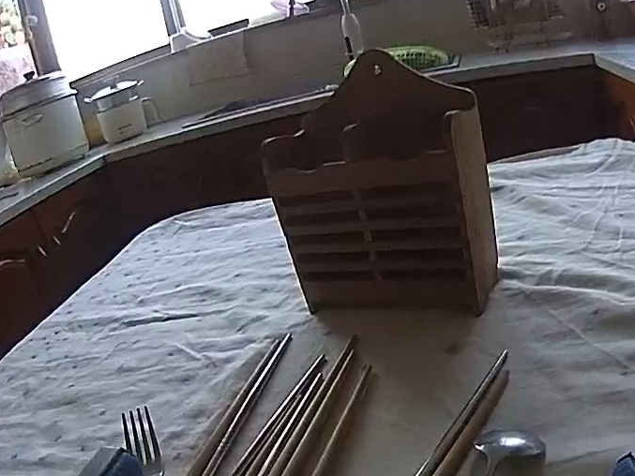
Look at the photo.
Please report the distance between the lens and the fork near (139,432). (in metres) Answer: 0.339 m.
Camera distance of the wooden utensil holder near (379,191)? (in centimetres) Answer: 37.9 cm.
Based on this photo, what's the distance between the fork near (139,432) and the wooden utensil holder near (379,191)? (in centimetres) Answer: 22.2 cm.
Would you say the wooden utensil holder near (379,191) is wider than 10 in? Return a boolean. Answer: False
